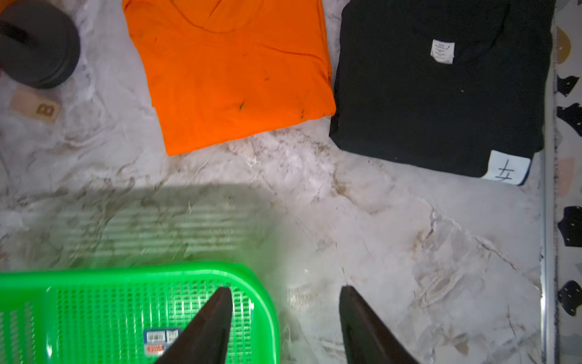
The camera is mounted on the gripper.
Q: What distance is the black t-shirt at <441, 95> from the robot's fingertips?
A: 30.8 cm.
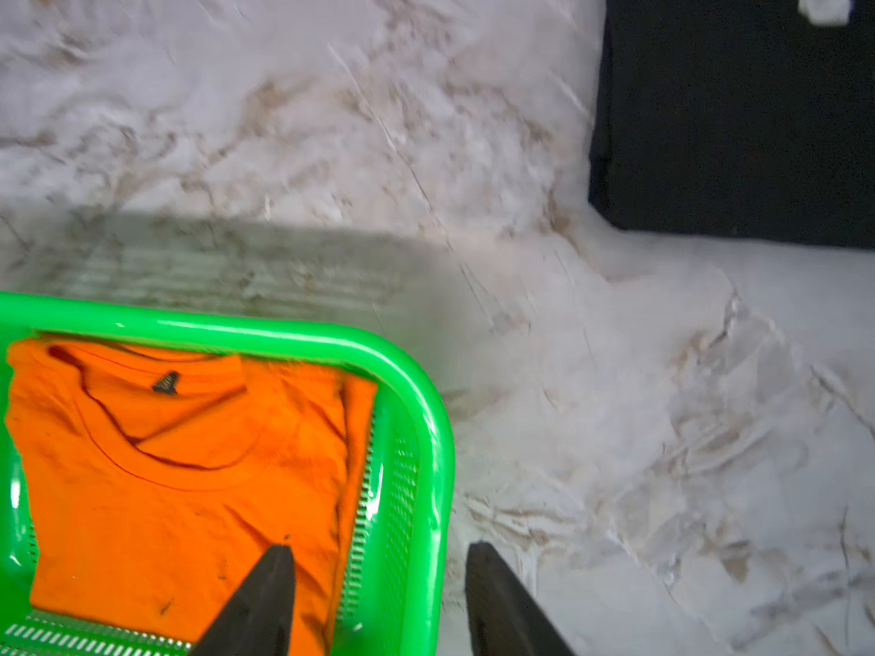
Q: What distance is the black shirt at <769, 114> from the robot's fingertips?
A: 34.9 cm.
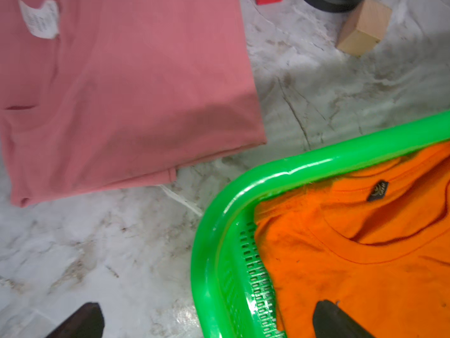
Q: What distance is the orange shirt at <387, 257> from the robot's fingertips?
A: 19.9 cm.
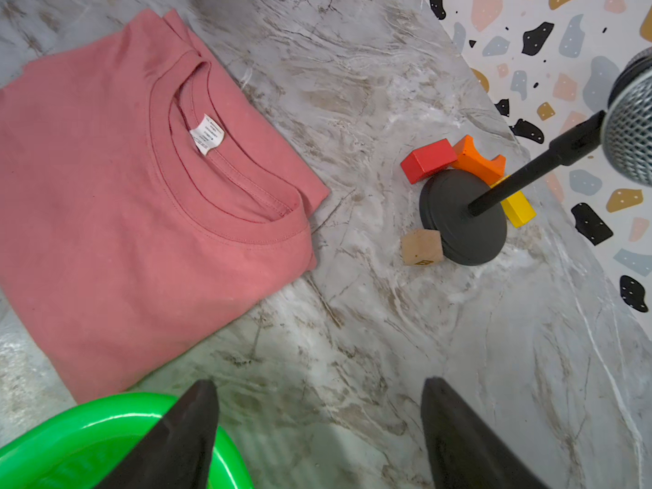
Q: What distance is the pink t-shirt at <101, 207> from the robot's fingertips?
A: 26.0 cm.
